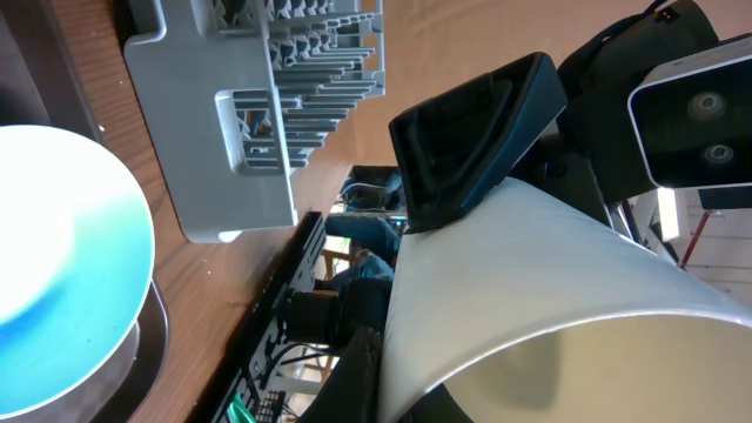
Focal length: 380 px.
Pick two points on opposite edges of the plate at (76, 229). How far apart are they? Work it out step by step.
True span: about 11.6 cm
Edges: (77, 135), (77, 384)
Apparent span = 384 - 135 = 249 px
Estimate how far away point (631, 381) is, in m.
0.094
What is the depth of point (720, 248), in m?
2.996
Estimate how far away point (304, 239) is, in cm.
58.5
